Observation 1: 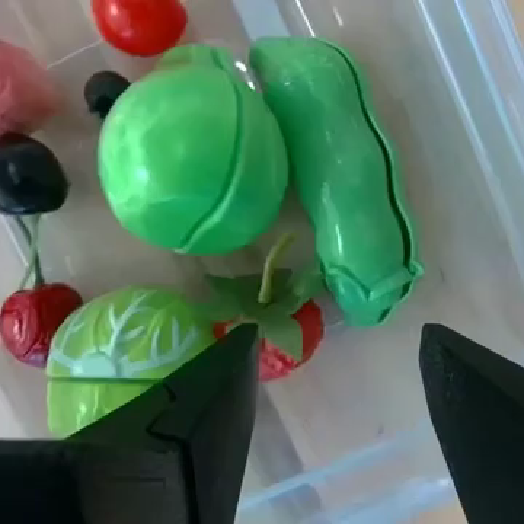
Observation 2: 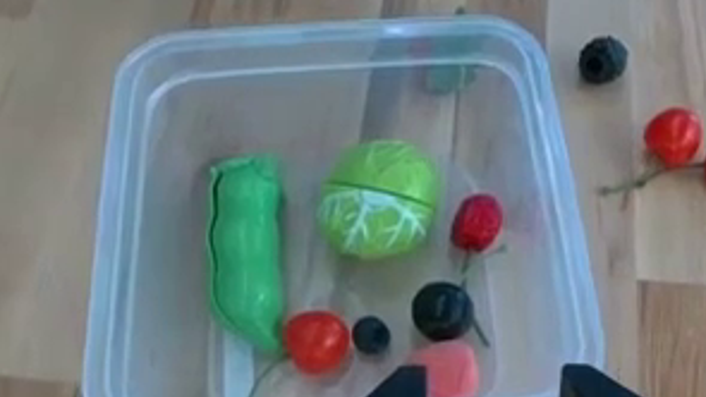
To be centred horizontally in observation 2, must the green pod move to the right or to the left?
right
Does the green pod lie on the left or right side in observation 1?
right
